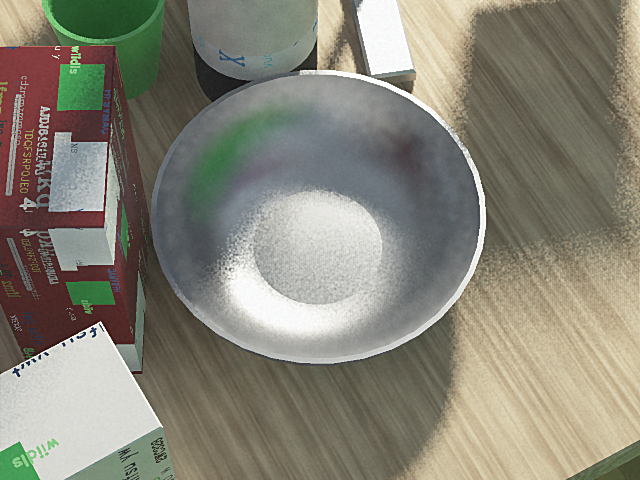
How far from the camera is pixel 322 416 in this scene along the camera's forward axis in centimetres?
78.8

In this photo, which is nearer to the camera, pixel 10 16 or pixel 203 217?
pixel 203 217

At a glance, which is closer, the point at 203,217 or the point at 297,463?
the point at 297,463

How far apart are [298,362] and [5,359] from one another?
0.567 ft

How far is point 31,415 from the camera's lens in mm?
616

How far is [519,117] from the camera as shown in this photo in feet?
2.886

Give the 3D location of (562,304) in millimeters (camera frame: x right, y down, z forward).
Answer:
(139, 37, 821)

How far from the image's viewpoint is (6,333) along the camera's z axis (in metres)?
0.809

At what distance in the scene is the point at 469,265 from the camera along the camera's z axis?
0.780m

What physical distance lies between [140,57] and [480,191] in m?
0.215

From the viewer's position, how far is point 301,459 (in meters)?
0.776

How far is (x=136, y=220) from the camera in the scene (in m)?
0.775

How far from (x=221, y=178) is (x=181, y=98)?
7.3 cm

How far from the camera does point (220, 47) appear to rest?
2.693 ft

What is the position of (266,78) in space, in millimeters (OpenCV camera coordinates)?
(-31, -94, 832)

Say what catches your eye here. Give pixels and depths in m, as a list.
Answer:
- bowl [318, 217]: 0.841 m

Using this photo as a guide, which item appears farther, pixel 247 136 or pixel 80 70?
pixel 247 136

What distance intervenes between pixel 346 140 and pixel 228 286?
0.116 m
